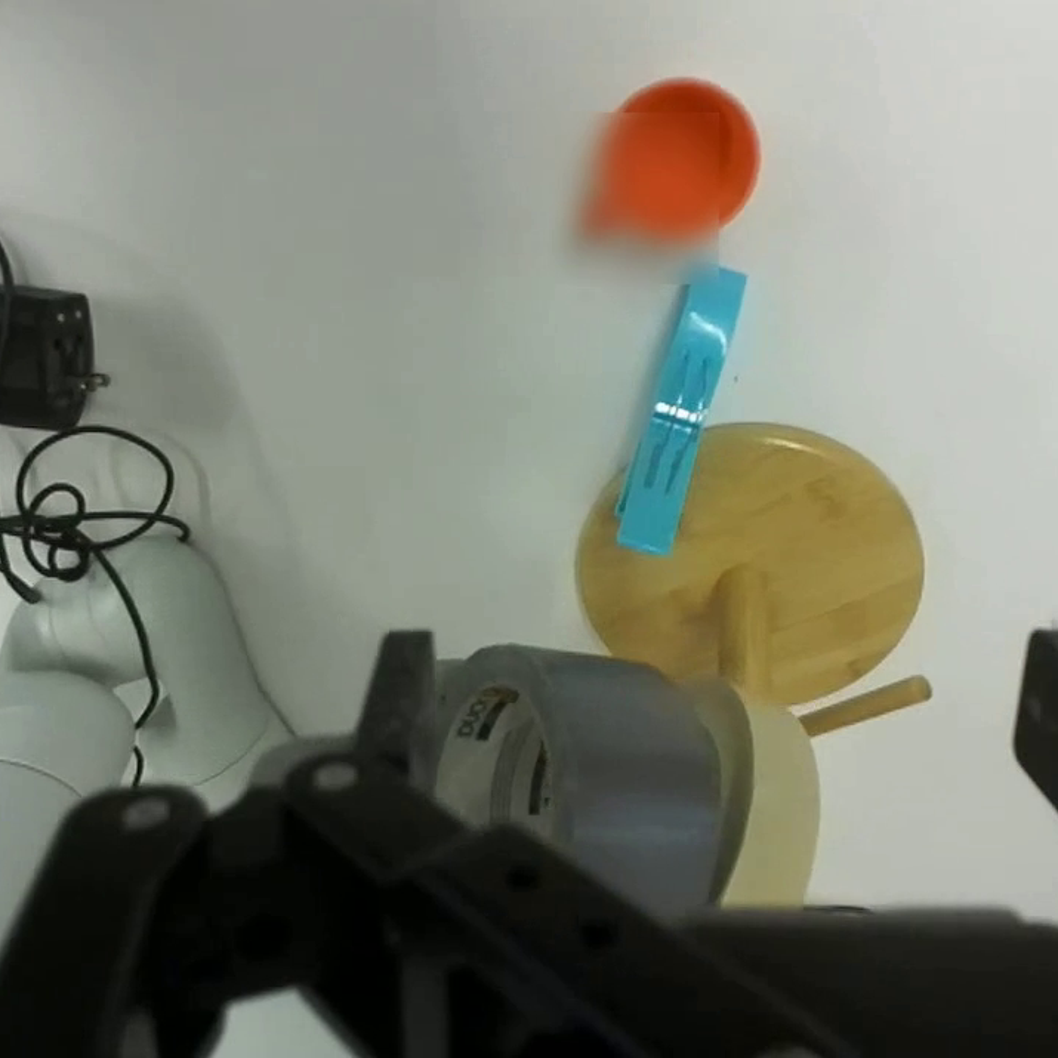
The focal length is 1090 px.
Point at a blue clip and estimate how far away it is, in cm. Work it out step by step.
Location: (648, 508)
Edge pixels: (637, 550), (719, 267)
Apparent size = √((719 − 637)² + (550 − 267)²) = 295 px
Actual size ≈ 12.3 cm
Depth = focal length × actual size / apparent size = 1090 × 12.3 / 295 = 45.4 cm
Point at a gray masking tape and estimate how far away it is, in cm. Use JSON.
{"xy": [563, 749], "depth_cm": 29.7}
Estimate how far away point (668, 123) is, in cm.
42.0
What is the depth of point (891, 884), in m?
0.641
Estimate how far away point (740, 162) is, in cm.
41.9
